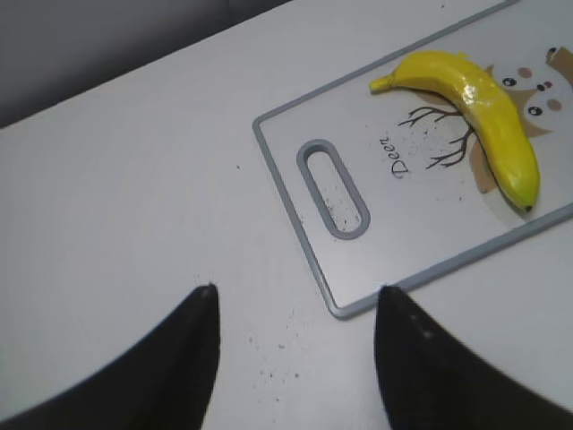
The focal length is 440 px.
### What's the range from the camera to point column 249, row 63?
51.4 cm

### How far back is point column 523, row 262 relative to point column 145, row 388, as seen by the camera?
28.2 cm

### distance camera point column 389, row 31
48.5 cm

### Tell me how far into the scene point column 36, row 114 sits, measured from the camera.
56.3 cm

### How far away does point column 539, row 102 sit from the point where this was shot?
40.1 cm

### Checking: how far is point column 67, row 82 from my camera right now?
58.0 cm

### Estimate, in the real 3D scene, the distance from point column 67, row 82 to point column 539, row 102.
55.0 cm

